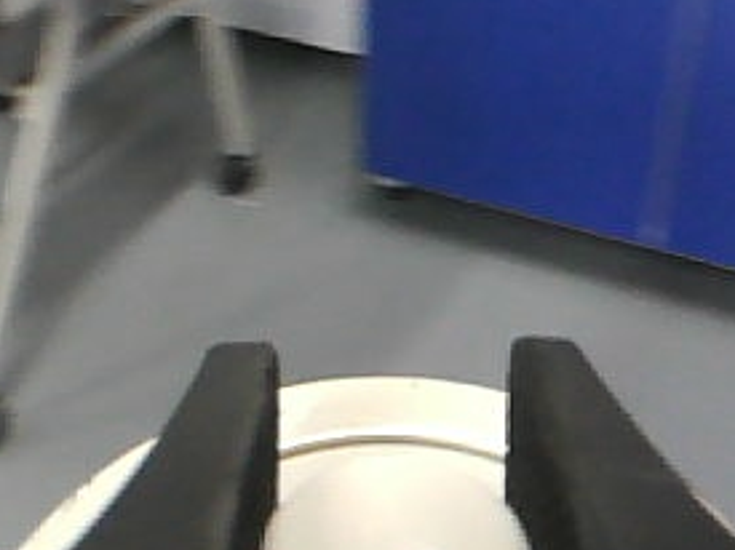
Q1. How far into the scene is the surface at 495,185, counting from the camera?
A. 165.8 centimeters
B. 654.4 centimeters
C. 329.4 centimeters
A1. A

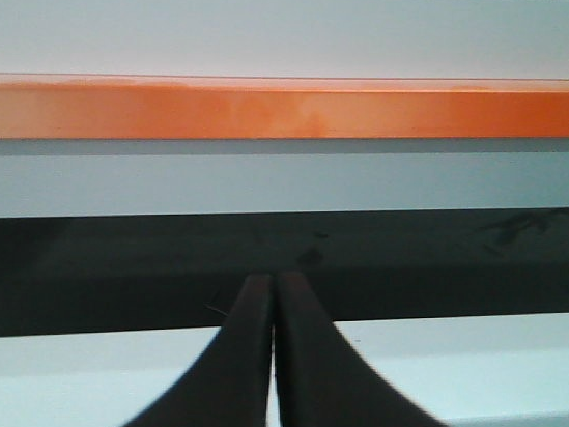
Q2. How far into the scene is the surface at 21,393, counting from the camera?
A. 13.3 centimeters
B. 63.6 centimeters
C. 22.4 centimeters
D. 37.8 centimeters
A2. C

